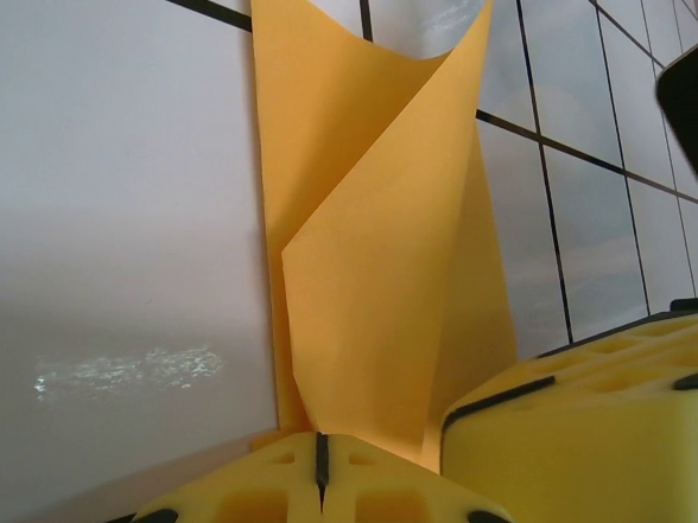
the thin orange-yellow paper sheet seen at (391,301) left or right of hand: Right
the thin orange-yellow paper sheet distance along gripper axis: 0.03 m
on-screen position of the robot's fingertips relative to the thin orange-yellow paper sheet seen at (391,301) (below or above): Below
